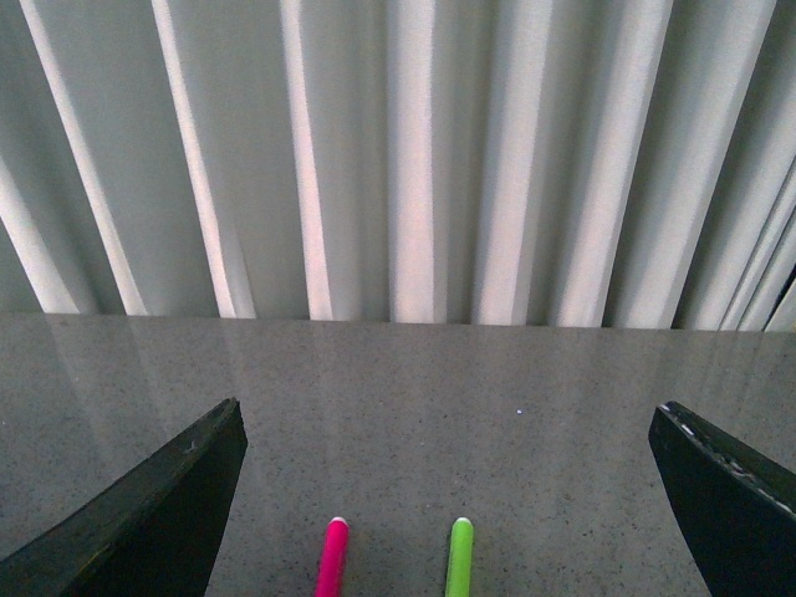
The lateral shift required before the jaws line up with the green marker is 3.6 cm right.
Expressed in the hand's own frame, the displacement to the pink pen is 5.5 cm left, 26.5 cm down and 13.7 cm forward.
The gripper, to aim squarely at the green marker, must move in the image down.
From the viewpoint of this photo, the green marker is 37.5 cm away.
